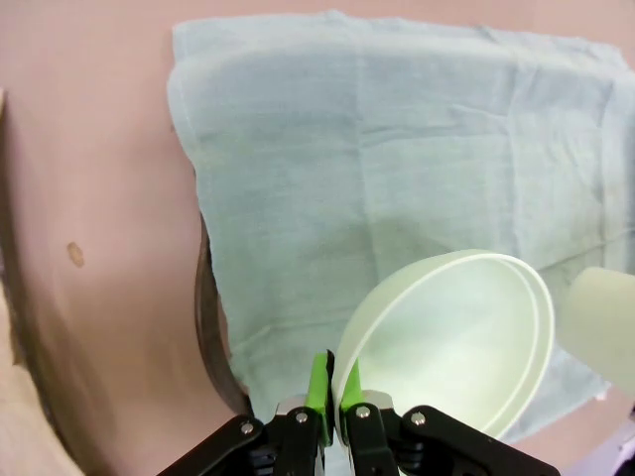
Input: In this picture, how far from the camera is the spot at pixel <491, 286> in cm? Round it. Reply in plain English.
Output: About 16cm from the camera.
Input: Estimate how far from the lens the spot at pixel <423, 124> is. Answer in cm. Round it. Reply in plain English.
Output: The camera is 21cm from the spot at pixel <423, 124>.
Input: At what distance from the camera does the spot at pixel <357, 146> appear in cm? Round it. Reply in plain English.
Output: Maybe 20cm.
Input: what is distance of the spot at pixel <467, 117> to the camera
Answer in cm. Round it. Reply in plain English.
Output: I'd say 22cm.
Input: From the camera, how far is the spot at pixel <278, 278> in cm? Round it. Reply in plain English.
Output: Looks like 20cm.
